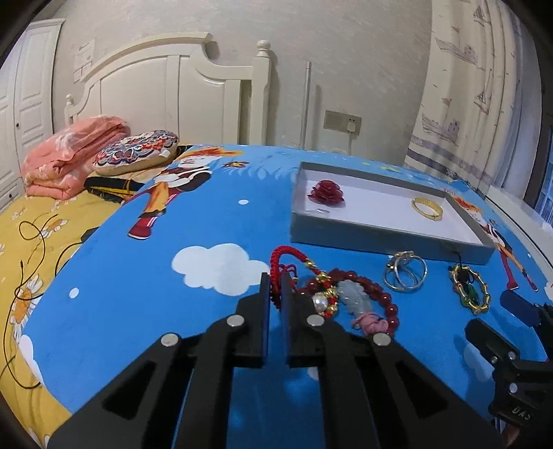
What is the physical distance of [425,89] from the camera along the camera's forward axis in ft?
1.787

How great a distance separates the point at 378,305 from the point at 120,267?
0.230 metres

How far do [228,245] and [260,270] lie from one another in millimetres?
44

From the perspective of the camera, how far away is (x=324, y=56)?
70.2 centimetres

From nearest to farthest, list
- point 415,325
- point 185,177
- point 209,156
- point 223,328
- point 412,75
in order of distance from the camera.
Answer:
point 223,328
point 415,325
point 185,177
point 209,156
point 412,75

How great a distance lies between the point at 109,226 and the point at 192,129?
87.9 centimetres

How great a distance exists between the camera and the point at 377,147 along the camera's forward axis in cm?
91.3

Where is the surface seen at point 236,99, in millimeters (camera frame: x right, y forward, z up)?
(-174, 817, 567)

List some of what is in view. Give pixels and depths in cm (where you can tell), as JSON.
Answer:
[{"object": "black cable", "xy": [44, 247]}, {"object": "folded pink blanket", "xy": [69, 155]}, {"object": "red braided cord bracelet", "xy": [288, 255]}, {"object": "pale jade charm", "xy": [351, 294], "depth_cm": 14.6}, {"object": "patterned cushion", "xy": [138, 153], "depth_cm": 57.5}, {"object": "red bead bracelet", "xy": [374, 288]}]

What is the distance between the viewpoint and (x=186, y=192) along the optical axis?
0.288m

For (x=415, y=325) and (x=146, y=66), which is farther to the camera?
(x=146, y=66)

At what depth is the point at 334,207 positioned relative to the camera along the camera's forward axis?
0.889 ft

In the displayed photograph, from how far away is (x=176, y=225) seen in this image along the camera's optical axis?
8.66 inches

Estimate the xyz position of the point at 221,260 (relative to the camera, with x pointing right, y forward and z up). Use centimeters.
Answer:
(-4.8, 18.2, -3.0)

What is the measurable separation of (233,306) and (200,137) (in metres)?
0.998

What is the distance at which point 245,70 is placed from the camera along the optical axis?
2.392 feet

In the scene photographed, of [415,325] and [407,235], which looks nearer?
[415,325]

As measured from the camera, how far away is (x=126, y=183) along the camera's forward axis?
53.7 cm
